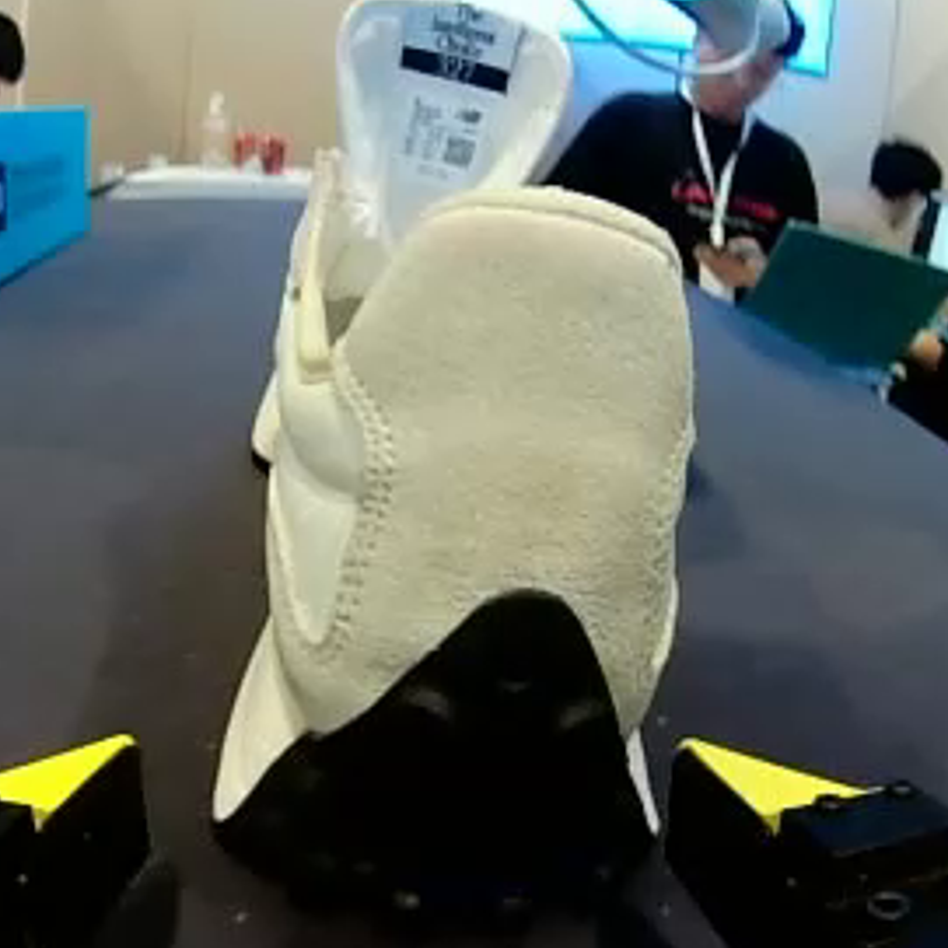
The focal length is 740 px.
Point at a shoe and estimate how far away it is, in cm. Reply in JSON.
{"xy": [432, 753], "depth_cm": 10.5}
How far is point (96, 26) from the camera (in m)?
2.019
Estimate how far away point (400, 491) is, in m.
0.104
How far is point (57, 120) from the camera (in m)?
0.578
